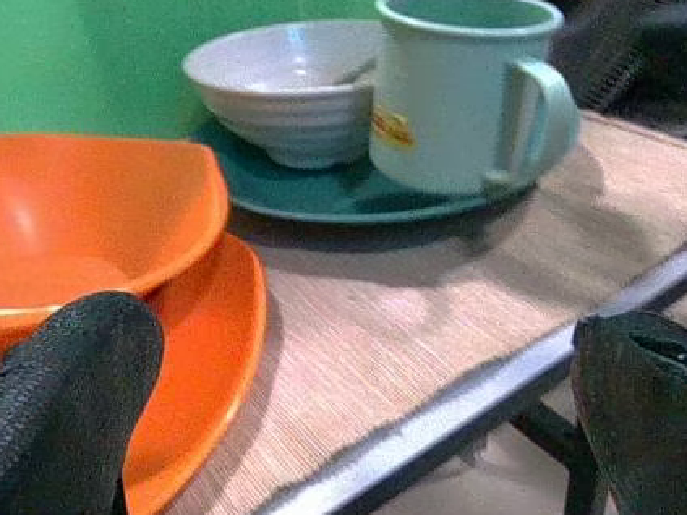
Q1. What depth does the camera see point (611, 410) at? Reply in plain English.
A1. Looking through the camera, point (611, 410) is about 9 centimetres away.

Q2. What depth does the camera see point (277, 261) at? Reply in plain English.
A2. Looking through the camera, point (277, 261) is about 33 centimetres away.

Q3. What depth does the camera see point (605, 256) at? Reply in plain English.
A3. Looking through the camera, point (605, 256) is about 31 centimetres away.

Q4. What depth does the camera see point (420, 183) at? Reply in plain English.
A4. Looking through the camera, point (420, 183) is about 30 centimetres away.

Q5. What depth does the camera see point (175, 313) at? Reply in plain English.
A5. Looking through the camera, point (175, 313) is about 29 centimetres away.

